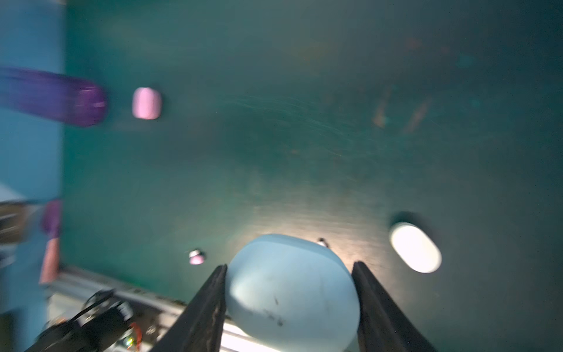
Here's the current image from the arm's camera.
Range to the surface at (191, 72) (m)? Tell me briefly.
It's about 0.401 meters away.

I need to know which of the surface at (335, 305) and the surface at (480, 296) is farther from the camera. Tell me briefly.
I think the surface at (480, 296).

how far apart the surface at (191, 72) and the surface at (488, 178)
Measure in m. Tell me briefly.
Close to 0.510 meters.

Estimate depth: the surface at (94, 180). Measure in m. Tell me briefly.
Around 0.494 meters.

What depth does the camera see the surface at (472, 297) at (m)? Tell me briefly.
Approximately 0.257 meters.

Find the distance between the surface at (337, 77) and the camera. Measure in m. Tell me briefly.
Estimated at 0.313 meters.

